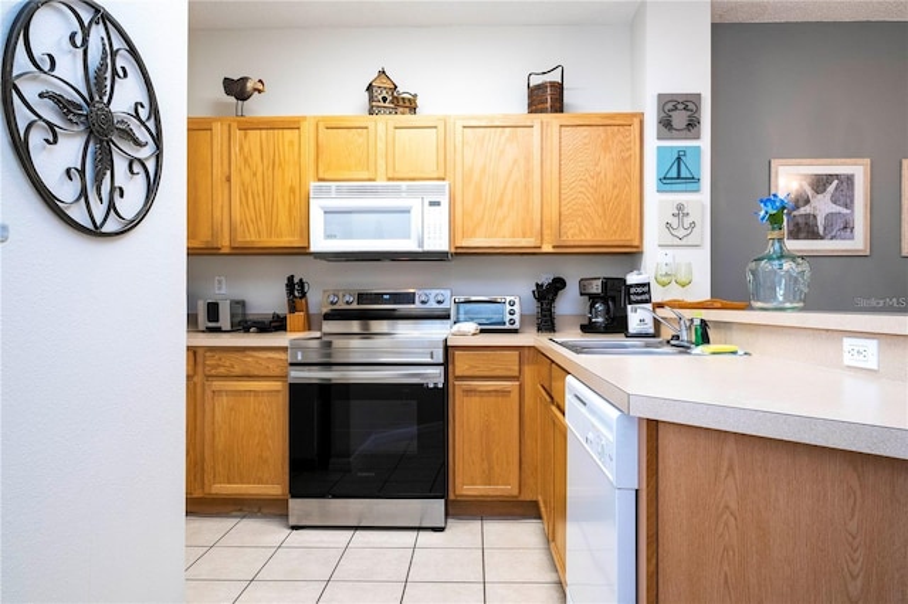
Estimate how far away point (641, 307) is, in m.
2.689
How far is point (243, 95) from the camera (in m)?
3.109
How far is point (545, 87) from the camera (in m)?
3.043
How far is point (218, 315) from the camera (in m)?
3.135
